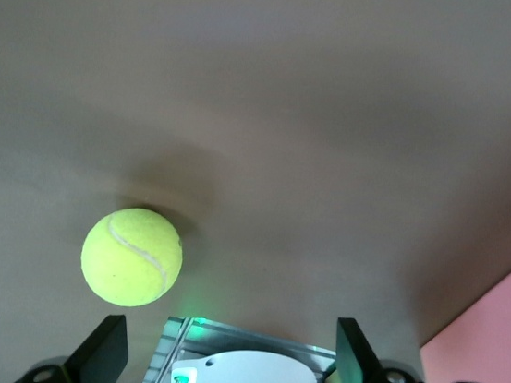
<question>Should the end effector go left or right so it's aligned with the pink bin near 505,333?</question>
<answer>Right.</answer>
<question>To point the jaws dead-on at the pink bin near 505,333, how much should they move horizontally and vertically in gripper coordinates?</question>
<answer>Right by 20.5 cm, down by 6.1 cm.</answer>
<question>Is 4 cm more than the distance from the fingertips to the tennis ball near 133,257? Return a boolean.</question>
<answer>False</answer>
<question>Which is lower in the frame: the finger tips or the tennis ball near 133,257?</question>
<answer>The finger tips.</answer>
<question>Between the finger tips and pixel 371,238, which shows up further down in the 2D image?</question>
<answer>The finger tips.</answer>
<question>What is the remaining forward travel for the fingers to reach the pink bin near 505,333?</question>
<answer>10.4 cm.</answer>
